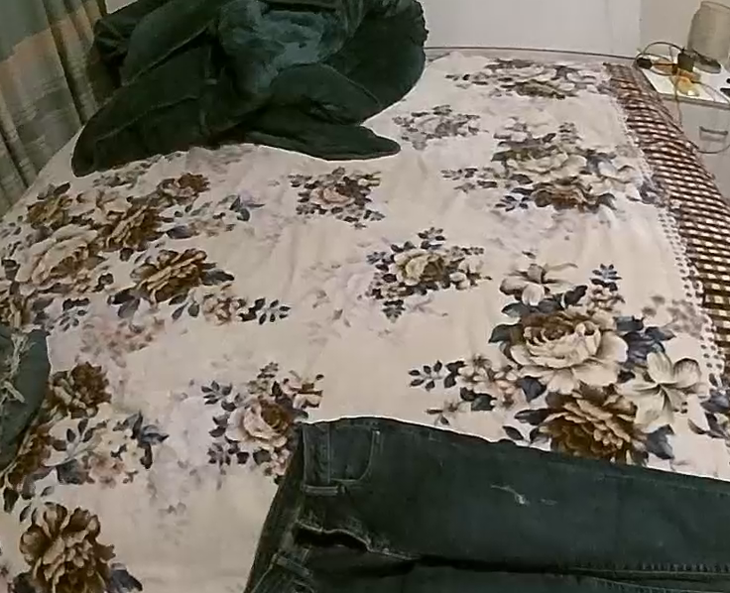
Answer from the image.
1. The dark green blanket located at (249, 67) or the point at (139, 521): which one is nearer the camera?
point at (139, 521)
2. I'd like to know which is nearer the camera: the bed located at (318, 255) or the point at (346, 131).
bed located at (318, 255)
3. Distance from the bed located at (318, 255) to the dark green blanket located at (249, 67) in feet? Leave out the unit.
1.9
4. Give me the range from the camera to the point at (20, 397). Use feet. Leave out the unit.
2.9
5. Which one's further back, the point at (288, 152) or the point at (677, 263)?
point at (288, 152)
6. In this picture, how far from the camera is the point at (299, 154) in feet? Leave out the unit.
4.7
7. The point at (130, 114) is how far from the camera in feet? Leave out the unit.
4.9
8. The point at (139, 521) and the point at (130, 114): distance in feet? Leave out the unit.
3.7
